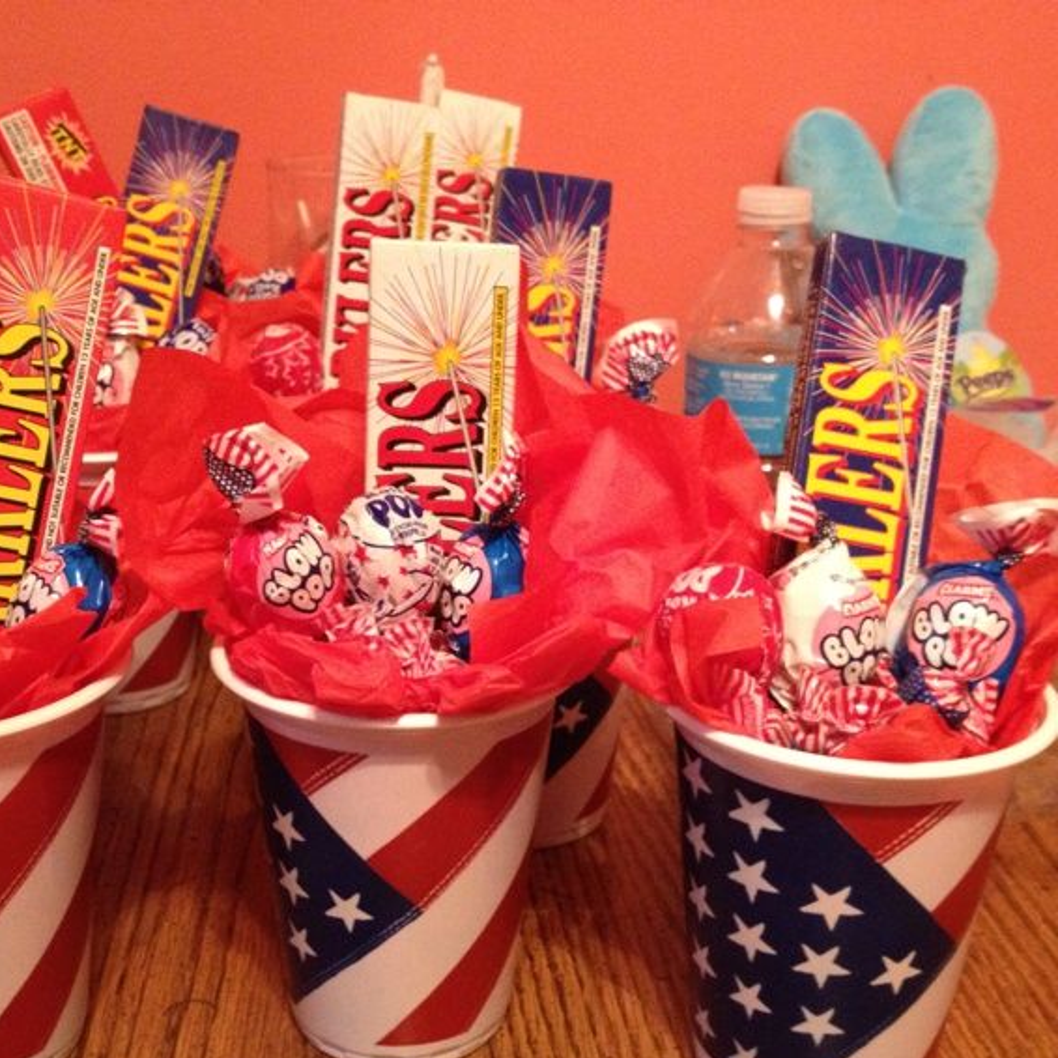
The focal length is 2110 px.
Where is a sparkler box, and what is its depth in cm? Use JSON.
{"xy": [19, 374], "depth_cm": 59.1}
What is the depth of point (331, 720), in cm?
52.8
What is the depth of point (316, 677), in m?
0.522
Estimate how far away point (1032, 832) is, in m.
0.661
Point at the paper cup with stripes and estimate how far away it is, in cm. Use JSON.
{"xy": [399, 868], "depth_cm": 54.7}
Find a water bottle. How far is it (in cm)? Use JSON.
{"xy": [756, 318], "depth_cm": 87.7}
